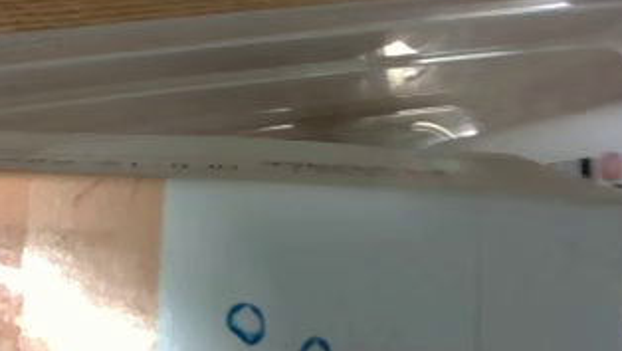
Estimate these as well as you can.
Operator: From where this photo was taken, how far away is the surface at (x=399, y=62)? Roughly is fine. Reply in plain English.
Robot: Relative to the camera, the surface at (x=399, y=62) sits at a depth of 9 in.
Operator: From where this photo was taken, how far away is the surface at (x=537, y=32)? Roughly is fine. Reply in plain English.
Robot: Relative to the camera, the surface at (x=537, y=32) sits at a depth of 10 in.
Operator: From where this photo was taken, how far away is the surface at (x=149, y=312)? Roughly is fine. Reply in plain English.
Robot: Relative to the camera, the surface at (x=149, y=312) sits at a depth of 2 in.
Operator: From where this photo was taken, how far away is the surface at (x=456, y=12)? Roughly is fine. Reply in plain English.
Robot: Relative to the camera, the surface at (x=456, y=12) sits at a depth of 10 in.
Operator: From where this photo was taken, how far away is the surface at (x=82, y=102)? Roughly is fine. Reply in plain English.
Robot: Relative to the camera, the surface at (x=82, y=102) sits at a depth of 7 in.
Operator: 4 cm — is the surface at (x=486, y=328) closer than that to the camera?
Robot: Nope.
